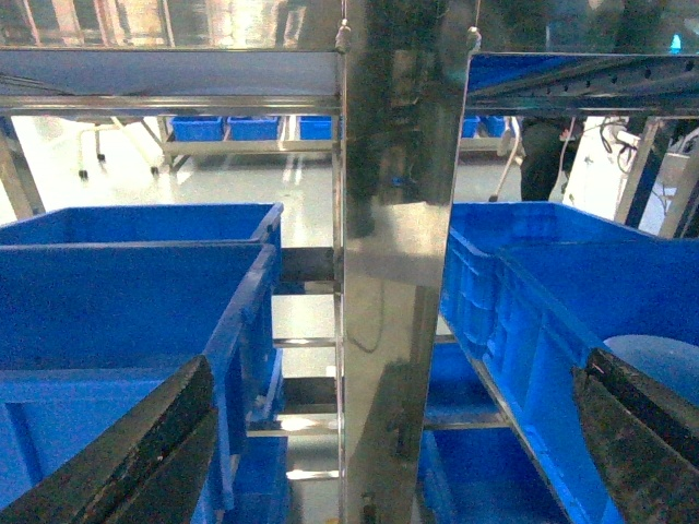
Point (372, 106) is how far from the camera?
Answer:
13.3 cm
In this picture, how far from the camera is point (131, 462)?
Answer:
7.0 cm
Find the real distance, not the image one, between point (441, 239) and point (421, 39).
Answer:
6.5 cm
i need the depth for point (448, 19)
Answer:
12.2 cm
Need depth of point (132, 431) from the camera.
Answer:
7.4 cm
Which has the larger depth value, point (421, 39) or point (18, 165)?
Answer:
point (18, 165)
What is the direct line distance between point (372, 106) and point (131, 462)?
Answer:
11.0 cm
